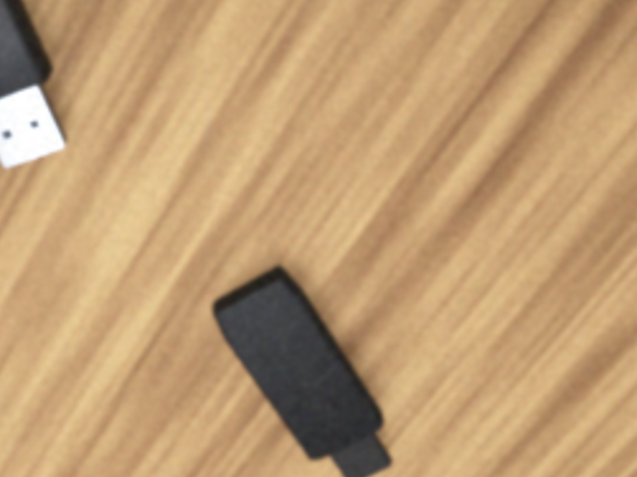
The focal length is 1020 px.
i need the depth for pixel x=531, y=303
Measure in cm. Tell me briefly. The camera is separated from pixel x=531, y=303 by 20.7 cm.
Range to pixel x=123, y=295 in cm? Tell me briefly. The depth of pixel x=123, y=295 is 19.7 cm.
What's the z-distance of pixel x=176, y=392 from the camera in cm? Tell me briefly. In camera coordinates, pixel x=176, y=392 has a depth of 20.8 cm.
At what distance from the camera does pixel x=201, y=191 appear in cm? Tell me briefly. The camera depth at pixel x=201, y=191 is 19.0 cm.
Could you estimate how far pixel x=214, y=239 is from the camera in cm? Answer in a sentence. Seen from the camera, pixel x=214, y=239 lies at a depth of 19.5 cm.
What's the camera's distance to pixel x=57, y=399 in cm? Answer in a sentence. Relative to the camera, pixel x=57, y=399 sits at a depth of 20.6 cm.
So how far is pixel x=328, y=239 from pixel x=214, y=239 in cm? Answer in a sentence. Measured in 3D, the distance from pixel x=328, y=239 to pixel x=214, y=239 is 2.2 cm.
